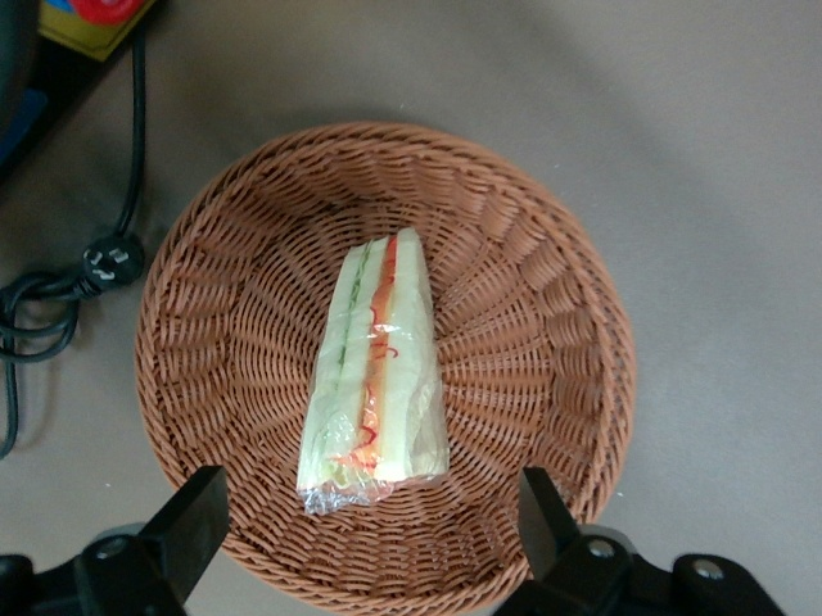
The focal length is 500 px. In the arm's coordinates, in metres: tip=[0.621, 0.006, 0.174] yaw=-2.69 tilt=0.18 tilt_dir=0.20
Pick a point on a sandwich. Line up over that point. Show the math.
Sandwich: pixel (375, 380)
Spot straight below the gripper: (410, 416)
Offset right in the picture ≈ -0.016 m
Offset up in the picture ≈ 0.015 m
Picture right, in the arm's axes = (cos(yaw), sin(yaw)) = (cos(-2.69), sin(-2.69)) = (-0.900, -0.436)
Picture up, in the arm's axes = (-sin(yaw), cos(yaw)) = (0.436, -0.900)
Move = offset right × picture right + offset up × picture up = -0.016 × (-0.900, -0.436) + 0.015 × (0.436, -0.900) = (0.021, -0.007) m
New position = tip + move = (0.621, 0.006) + (0.021, -0.007) = (0.642, -0.001) m
Distance to move = √(0.021² + (-0.007)²) = 0.022 m
Already lined up (within 0.02 m)? 0.022 ≥ 0.02, so no
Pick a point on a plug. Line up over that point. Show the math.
Plug: pixel (114, 265)
Spot straight below the gripper: (410, 416)
Offset right in the picture ≈ -0.216 m
Offset up in the picture ≈ 0.067 m
Picture right, in the arm's axes = (cos(yaw), sin(yaw)) = (cos(-2.69), sin(-2.69)) = (-0.900, -0.436)
Picture up, in the arm's axes = (-sin(yaw), cos(yaw)) = (0.436, -0.900)
Move = offset right × picture right + offset up × picture up = -0.216 × (-0.900, -0.436) + 0.067 × (0.436, -0.900) = (0.224, 0.034) m
New position = tip + move = (0.621, 0.006) + (0.224, 0.034) = (0.845, 0.040) m
Distance to move = √(0.224² + 0.034²) = 0.227 m
Already lined up (within 0.02 m)? 0.227 ≥ 0.02, so no
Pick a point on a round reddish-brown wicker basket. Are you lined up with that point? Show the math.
Round reddish-brown wicker basket: pixel (538, 282)
Spot straight below the gripper: (410, 416)
Offset right in the picture ≈ 0.061 m
Offset up in the picture ≈ 0.055 m
Picture right, in the arm's axes = (cos(yaw), sin(yaw)) = (cos(-2.69), sin(-2.69)) = (-0.900, -0.436)
Picture up, in the arm's axes = (-sin(yaw), cos(yaw)) = (0.436, -0.900)
Move = offset right × picture right + offset up × picture up = 0.061 × (-0.900, -0.436) + 0.055 × (0.436, -0.900) = (-0.031, -0.076) m
New position = tip + move = (0.621, 0.006) + (-0.031, -0.076) = (0.590, -0.070) m
Distance to move = √((-0.031)² + (-0.076)²) = 0.082 m
Lined up (within 0.02 m)? 0.082 ≥ 0.02, so no
